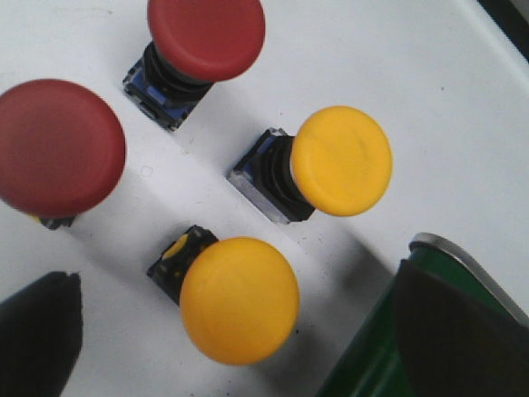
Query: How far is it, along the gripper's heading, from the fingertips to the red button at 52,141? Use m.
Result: 0.025 m.
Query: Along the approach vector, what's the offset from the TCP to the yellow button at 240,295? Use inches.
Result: 0.8 in.
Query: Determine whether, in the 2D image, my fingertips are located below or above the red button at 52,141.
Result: Below.
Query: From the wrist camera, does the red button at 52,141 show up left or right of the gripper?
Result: Left.
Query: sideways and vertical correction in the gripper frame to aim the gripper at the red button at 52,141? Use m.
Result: Left: 0.051 m; up: 0.043 m.
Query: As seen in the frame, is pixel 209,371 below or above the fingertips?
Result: Below.
